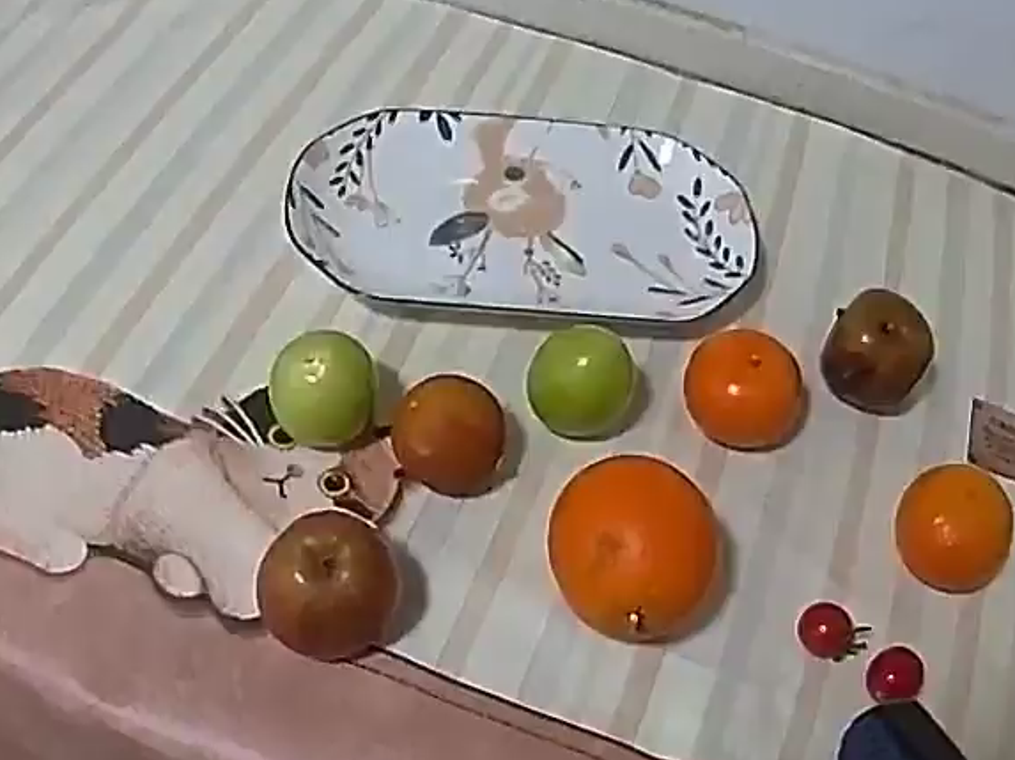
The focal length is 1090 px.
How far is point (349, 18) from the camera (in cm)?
76.8
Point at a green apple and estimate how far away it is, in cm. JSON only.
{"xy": [325, 383], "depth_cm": 52.0}
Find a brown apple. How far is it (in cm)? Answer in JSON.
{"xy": [325, 576], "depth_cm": 45.4}
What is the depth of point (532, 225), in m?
0.64
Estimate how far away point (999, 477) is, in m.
0.55
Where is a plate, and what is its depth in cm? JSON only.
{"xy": [424, 208], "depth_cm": 64.6}
